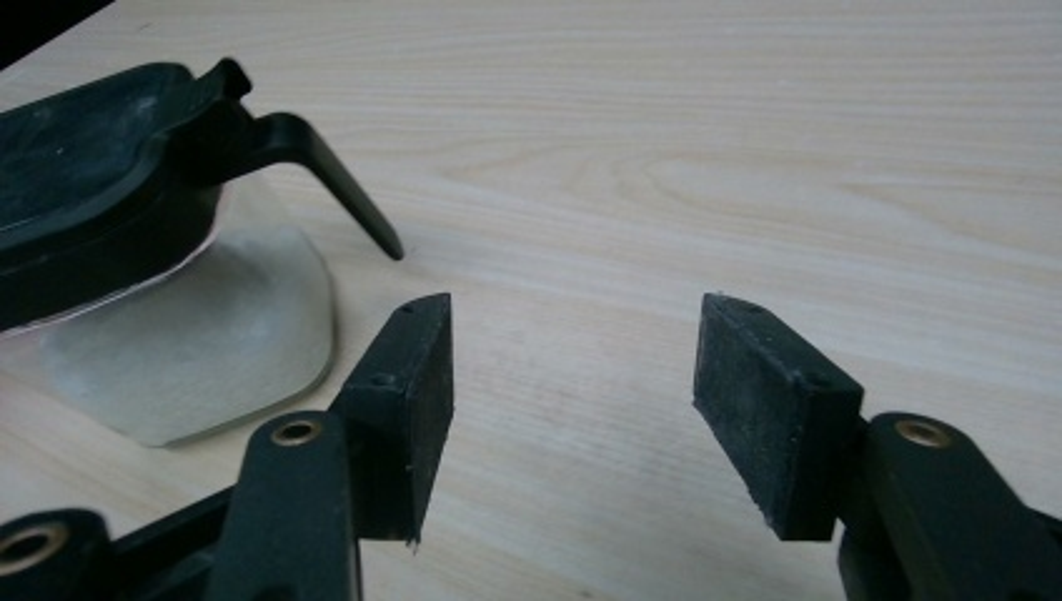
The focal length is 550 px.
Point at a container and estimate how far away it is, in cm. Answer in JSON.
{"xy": [139, 251], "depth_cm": 12.1}
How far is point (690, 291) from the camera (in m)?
0.175
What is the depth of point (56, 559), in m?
0.050
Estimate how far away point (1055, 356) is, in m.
0.139
